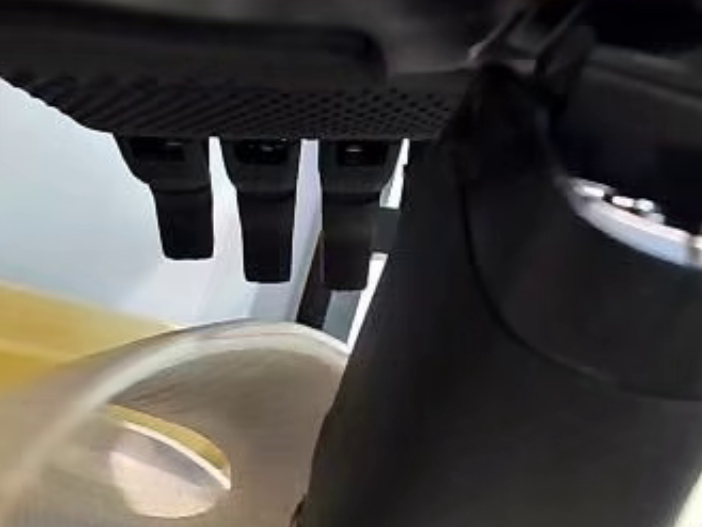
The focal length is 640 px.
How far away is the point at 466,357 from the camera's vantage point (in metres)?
0.05

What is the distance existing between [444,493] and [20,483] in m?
0.08

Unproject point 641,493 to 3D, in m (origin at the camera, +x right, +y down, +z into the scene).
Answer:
(0.024, 0.019, 0.055)

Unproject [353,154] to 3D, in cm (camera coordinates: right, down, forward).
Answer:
(0.1, -2.3, 13.8)

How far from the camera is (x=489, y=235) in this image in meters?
0.05

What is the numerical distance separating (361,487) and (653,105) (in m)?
0.04

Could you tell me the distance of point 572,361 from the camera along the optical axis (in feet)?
0.16

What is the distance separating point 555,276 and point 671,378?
0.01 metres

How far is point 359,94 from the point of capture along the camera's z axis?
0.08m

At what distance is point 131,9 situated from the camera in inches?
2.10

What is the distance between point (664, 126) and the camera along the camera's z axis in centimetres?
5.2

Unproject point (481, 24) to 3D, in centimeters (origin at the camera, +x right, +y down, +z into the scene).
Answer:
(1.1, -2.0, 5.4)

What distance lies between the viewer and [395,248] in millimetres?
61

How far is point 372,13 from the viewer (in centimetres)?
5.3

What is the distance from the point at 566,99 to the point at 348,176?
0.314 feet

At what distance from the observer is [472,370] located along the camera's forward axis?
2.08 inches

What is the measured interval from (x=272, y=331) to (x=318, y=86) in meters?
0.09
